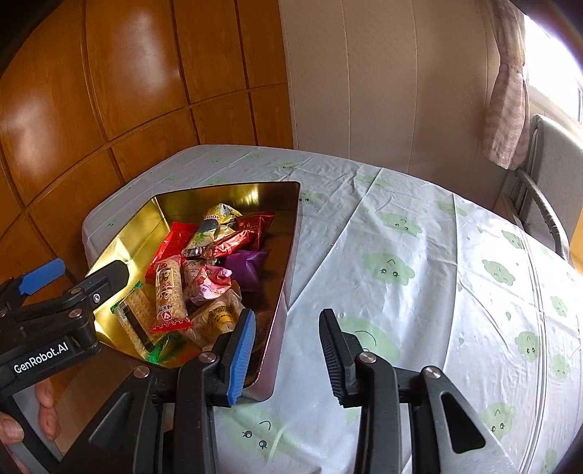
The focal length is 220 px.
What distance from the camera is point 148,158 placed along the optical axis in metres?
0.727

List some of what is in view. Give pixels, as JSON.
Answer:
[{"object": "chair", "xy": [547, 182]}, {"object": "curtain", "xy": [507, 102]}]

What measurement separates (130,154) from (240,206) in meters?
0.679

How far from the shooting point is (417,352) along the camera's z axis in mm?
174

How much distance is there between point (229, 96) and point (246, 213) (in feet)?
3.183

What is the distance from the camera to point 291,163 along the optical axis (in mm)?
490

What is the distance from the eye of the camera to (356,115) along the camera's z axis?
1.151m

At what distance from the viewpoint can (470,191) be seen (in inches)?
38.77

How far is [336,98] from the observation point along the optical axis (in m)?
1.146

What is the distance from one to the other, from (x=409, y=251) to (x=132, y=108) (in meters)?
0.974

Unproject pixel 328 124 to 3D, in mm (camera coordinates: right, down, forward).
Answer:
(278, -861, 1299)

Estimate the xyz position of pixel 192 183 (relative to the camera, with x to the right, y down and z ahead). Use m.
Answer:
(-0.225, -0.167, 0.481)

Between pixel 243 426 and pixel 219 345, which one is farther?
pixel 243 426

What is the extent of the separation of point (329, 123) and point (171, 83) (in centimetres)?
101.4

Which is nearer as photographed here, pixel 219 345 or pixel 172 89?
pixel 219 345

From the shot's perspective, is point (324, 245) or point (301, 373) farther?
point (324, 245)

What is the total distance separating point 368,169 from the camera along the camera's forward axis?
446mm

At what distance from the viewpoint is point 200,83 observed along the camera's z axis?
2.470ft
